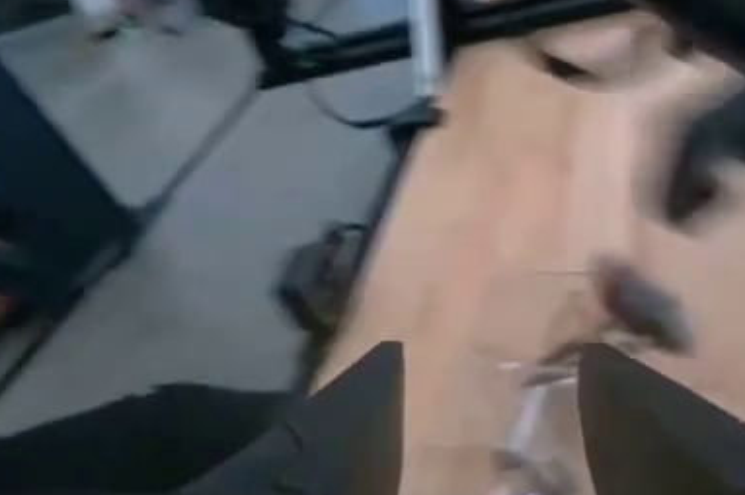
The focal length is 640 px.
How far ahead of the fingertips, in the direction they point, is the container located at 525,472?
A. 8.3 centimetres
B. 16.8 centimetres
C. 4.1 centimetres
B. 16.8 centimetres
In this picture, the container located at 525,472 is left of the gripper or right?
A. left
B. right
B. right
How far vertically does the container located at 525,472 sit from the gripper's forward line, in the gripper's own frame?
A. down by 15.8 centimetres
B. up by 15.8 centimetres
A. down by 15.8 centimetres
